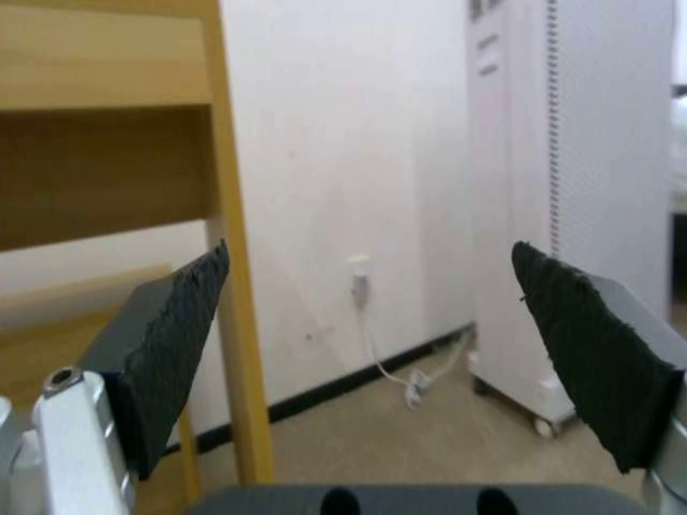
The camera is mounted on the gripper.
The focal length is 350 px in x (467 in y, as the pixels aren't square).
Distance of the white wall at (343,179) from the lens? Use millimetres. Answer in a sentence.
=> Relative to the camera, the white wall at (343,179) sits at a depth of 1291 millimetres.
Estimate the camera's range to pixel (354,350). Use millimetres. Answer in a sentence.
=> The camera is separated from pixel (354,350) by 1358 millimetres.
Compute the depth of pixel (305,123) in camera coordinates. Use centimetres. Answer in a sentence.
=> Along the camera's viewing axis, pixel (305,123) is 121.5 centimetres out.
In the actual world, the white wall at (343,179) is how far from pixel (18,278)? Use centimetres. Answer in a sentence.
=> As the crow flies, the white wall at (343,179) to pixel (18,278) is 96.6 centimetres.
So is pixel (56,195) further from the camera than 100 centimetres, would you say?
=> No.
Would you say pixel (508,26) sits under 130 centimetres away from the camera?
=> Yes.
